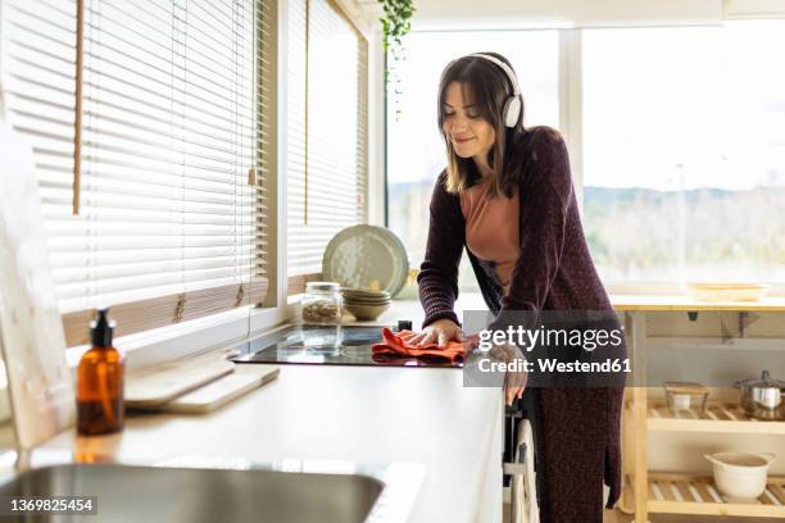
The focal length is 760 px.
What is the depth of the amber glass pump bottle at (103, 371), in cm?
100.3
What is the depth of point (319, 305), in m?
2.197
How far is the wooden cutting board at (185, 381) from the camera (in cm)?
125.7
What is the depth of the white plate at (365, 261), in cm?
268.4
